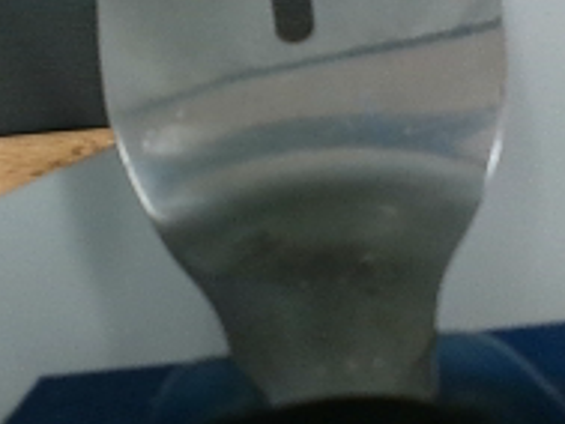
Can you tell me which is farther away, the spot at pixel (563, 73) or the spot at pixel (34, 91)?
spot at pixel (34, 91)
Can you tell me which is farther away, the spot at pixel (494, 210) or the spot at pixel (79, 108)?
spot at pixel (79, 108)
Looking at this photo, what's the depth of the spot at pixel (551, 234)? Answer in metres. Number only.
0.130
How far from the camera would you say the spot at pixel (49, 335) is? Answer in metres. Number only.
0.127
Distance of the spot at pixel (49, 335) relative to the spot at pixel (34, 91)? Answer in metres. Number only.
0.293
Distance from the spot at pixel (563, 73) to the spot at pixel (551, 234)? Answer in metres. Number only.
0.028
